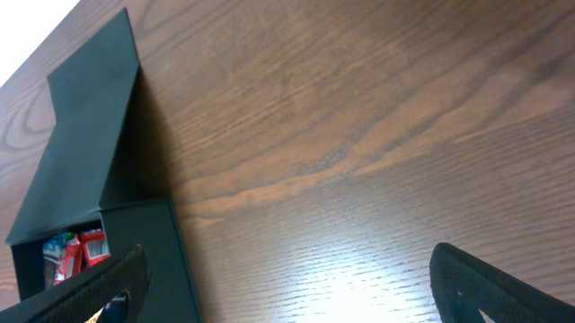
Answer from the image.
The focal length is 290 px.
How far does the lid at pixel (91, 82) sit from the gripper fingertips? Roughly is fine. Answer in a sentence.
The gap from the gripper tips to the lid at pixel (91, 82) is around 43 cm.

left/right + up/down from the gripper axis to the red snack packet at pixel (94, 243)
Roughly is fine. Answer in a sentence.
In the gripper frame, pointing the fingers straight at the red snack packet at pixel (94, 243) calls for a shift of 21 cm to the left and 15 cm down.

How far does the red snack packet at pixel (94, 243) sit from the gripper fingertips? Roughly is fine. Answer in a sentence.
The gap from the gripper tips to the red snack packet at pixel (94, 243) is around 32 cm.

